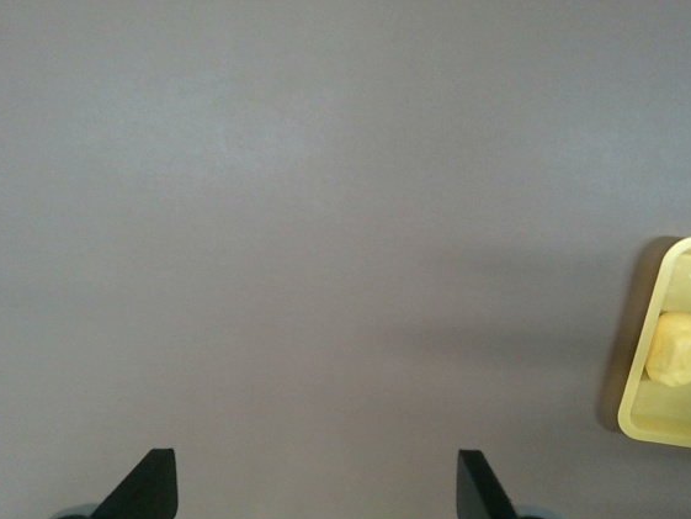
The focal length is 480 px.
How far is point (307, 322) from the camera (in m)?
0.62
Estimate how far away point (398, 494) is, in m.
0.67
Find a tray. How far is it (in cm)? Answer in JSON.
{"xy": [682, 435], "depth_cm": 62.0}
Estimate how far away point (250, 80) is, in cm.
55.8
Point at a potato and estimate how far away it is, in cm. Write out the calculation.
Position in the image: (678, 350)
Opposite edges: (668, 386), (690, 314)
Size in pixels = √((690 - 668)² + (386 - 314)²) = 75 px
True size ≈ 9.2 cm
Depth = focal length × true size / size in pixels = 480 × 9.2 / 75 = 58.9 cm
